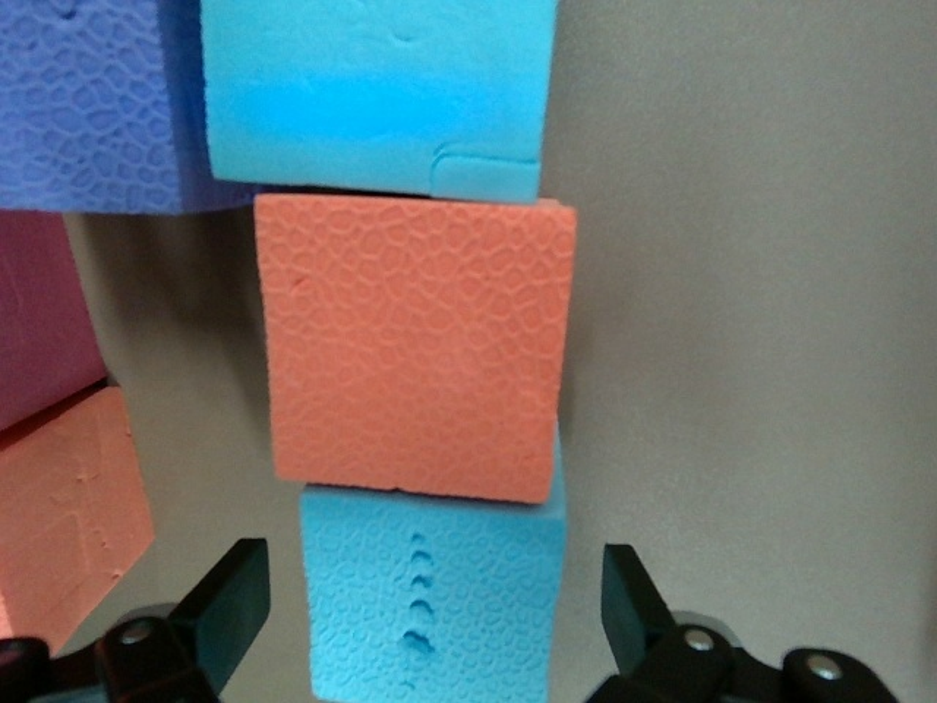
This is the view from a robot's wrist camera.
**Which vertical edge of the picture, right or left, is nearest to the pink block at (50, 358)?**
Left.

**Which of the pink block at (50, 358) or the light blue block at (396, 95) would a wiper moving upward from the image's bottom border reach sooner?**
The pink block.

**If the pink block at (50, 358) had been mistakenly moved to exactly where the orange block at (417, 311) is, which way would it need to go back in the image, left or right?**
Left.

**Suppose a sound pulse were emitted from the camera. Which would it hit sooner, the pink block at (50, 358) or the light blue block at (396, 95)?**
The light blue block.

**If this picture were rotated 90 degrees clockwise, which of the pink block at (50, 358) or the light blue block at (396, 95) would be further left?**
The pink block.

